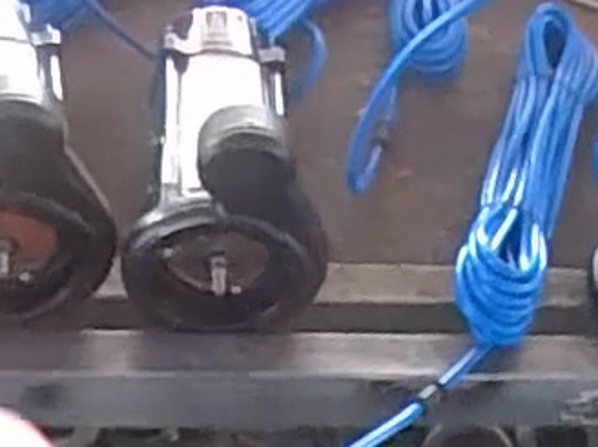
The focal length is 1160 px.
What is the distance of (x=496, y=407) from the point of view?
753 millimetres

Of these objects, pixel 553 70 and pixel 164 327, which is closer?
pixel 164 327

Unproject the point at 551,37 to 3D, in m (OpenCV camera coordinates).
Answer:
(0.204, -0.150, 0.924)

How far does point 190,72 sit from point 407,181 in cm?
23.8

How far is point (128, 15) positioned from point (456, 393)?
0.422 metres

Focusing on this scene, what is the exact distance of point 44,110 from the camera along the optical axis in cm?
64.2

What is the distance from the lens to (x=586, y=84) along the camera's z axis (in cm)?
90.8

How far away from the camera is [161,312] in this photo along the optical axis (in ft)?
2.482

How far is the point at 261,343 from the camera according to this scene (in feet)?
2.441

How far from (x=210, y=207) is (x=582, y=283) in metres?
0.275

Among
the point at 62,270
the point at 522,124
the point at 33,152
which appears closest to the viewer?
the point at 33,152

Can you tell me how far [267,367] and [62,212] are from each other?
0.522 ft

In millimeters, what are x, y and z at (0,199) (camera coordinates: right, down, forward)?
(-169, -14, 679)

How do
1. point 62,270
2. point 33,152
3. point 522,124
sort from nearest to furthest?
point 33,152 → point 62,270 → point 522,124

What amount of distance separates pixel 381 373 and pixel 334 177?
0.617 ft

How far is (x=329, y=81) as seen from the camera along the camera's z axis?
999 mm

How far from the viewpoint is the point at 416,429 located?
74.8cm

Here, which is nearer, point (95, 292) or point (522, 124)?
point (95, 292)

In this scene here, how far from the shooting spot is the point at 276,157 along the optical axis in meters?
0.660

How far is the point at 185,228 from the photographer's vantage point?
69.3 cm

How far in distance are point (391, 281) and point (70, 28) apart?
32.5 cm

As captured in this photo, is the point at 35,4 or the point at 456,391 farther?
the point at 35,4

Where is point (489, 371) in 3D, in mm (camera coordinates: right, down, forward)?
(122, 95, 740)
